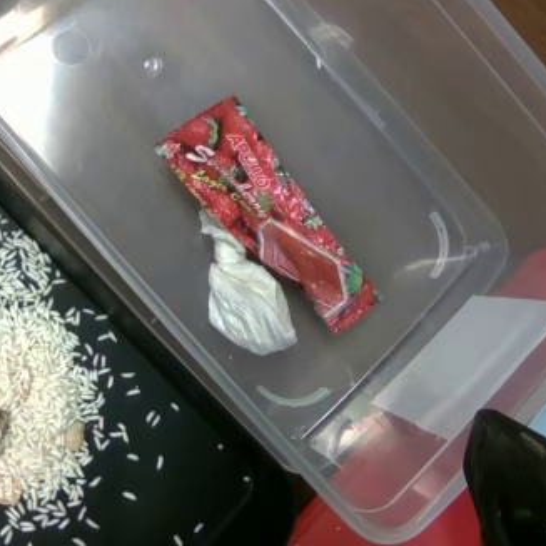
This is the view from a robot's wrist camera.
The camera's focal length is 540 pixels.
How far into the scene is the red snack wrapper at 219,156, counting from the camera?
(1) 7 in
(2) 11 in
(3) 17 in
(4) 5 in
2
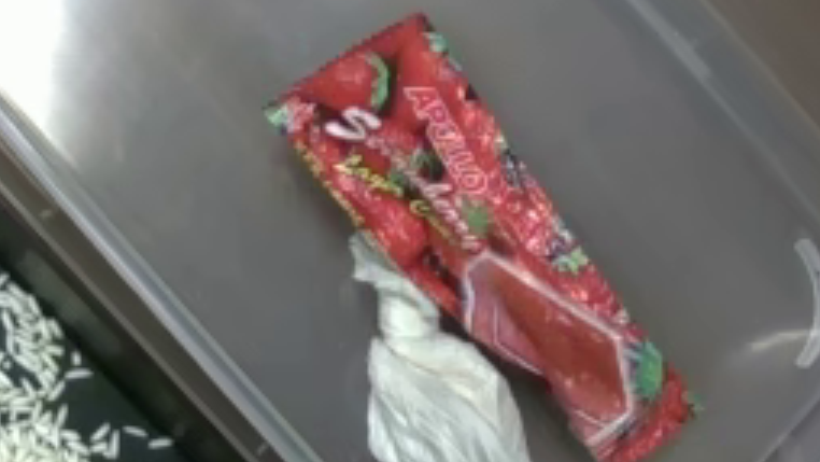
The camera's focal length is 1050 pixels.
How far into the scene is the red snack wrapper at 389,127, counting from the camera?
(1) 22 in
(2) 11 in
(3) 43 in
2
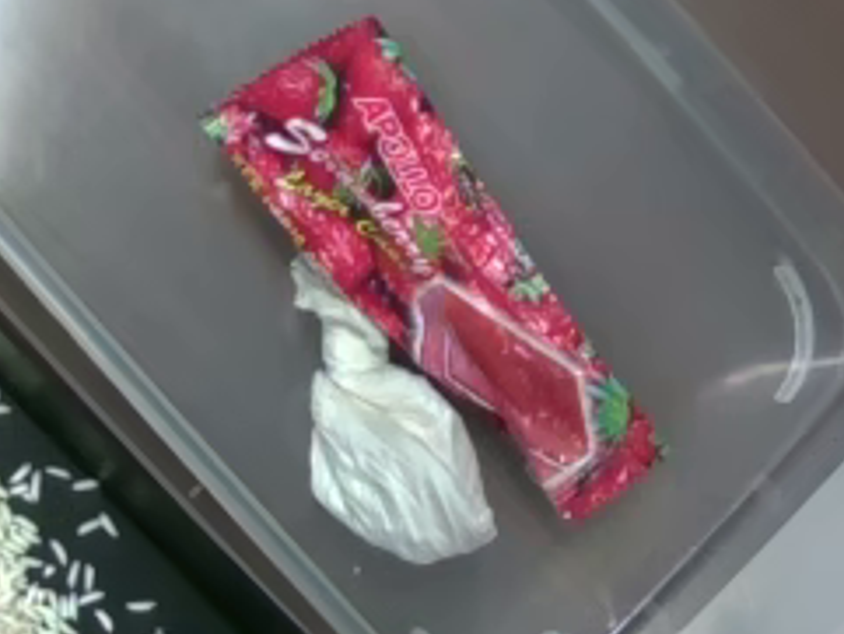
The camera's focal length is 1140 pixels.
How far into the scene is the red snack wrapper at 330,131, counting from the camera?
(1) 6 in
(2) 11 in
2
